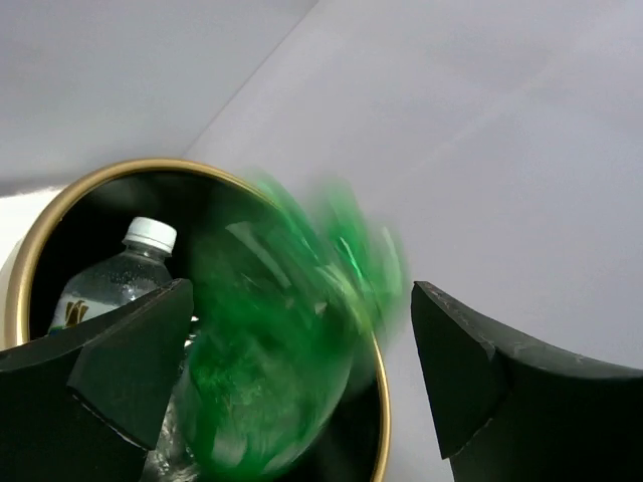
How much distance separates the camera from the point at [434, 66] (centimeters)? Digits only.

47.3

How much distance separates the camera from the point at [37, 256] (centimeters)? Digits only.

15.4

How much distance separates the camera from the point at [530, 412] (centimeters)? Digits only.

6.6

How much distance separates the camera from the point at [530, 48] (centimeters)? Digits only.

43.2

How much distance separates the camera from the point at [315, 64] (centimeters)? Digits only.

52.6

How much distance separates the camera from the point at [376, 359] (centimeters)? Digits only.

27.4

